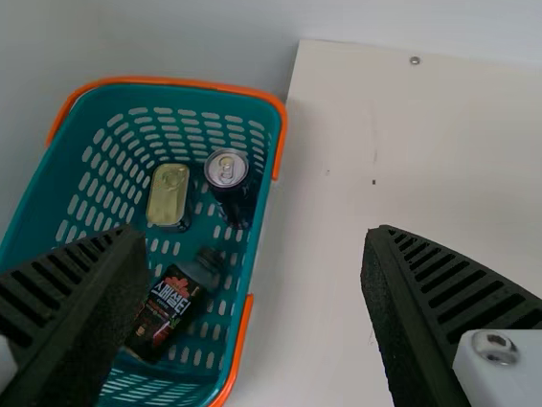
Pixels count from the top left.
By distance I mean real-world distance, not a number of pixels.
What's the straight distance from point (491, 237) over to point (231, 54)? 18.3 inches
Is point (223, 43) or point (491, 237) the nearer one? point (491, 237)
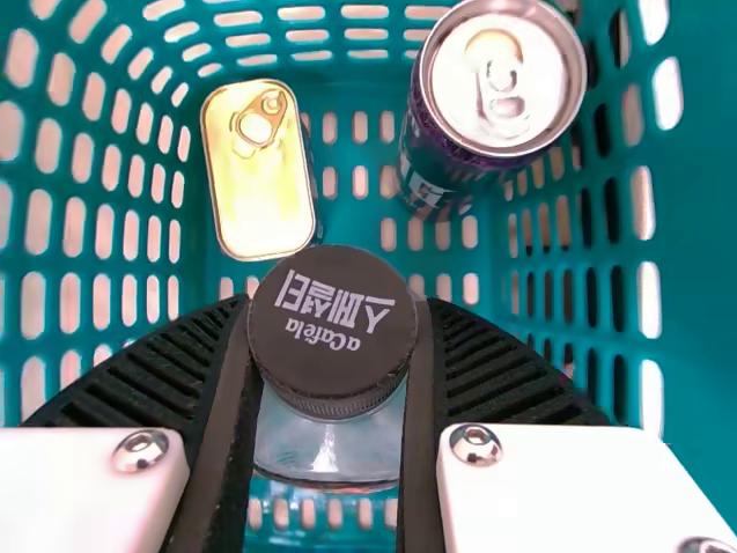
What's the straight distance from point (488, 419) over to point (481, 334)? 1.1 inches
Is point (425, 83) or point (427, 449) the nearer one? point (427, 449)
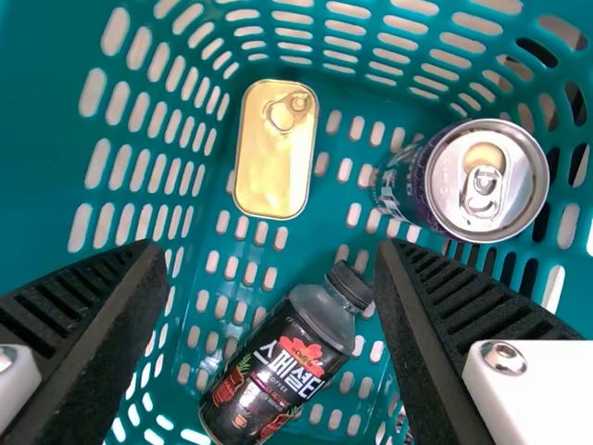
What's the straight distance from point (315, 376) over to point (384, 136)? 7.8 inches
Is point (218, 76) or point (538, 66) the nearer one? point (538, 66)
